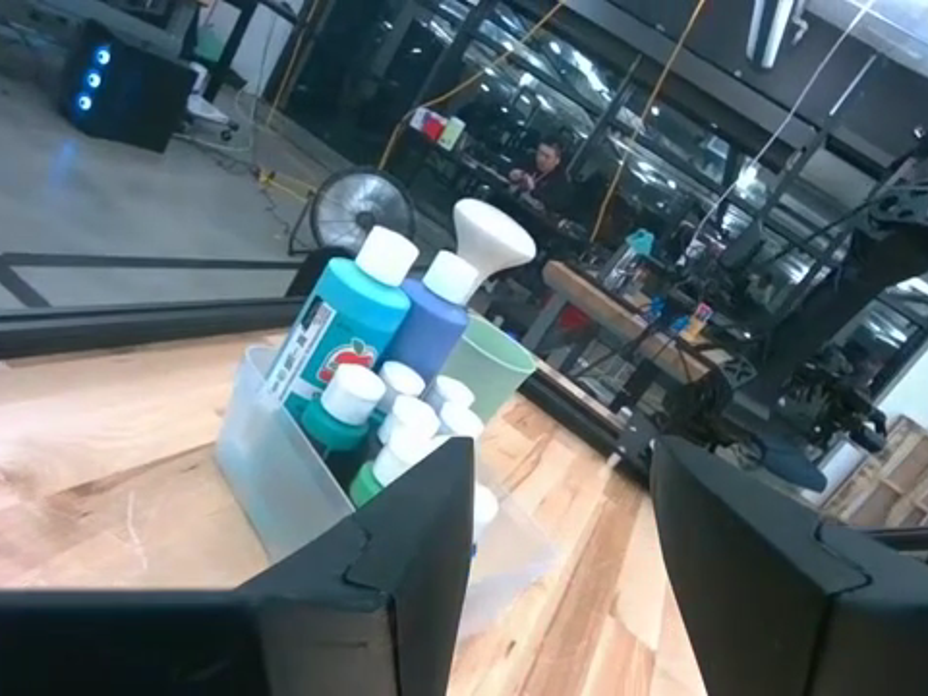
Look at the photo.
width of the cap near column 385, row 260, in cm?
It's about 2.6 cm across.
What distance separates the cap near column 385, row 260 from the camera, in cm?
I'd say 33.0 cm.
